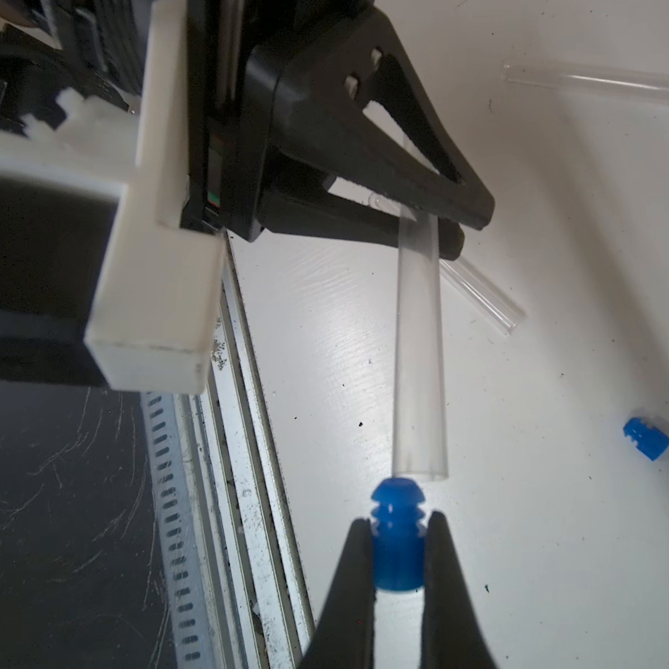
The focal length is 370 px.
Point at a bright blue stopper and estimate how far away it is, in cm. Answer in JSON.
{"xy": [398, 533], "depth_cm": 8.6}
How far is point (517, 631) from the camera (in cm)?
22.9
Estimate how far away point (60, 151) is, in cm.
7.3
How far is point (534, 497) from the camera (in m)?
0.236
